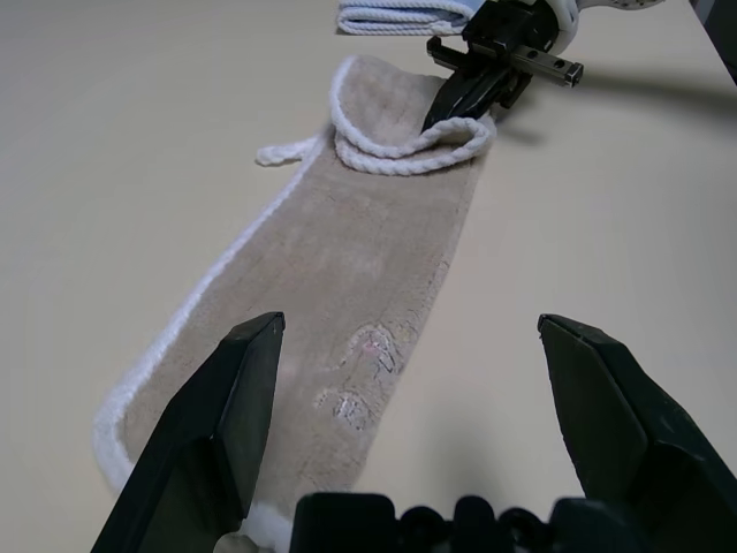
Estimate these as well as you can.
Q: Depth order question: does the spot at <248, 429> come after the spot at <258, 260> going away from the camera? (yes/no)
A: no
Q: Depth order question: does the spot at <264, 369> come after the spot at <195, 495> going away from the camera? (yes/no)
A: yes
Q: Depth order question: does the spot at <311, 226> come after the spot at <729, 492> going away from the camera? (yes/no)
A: yes
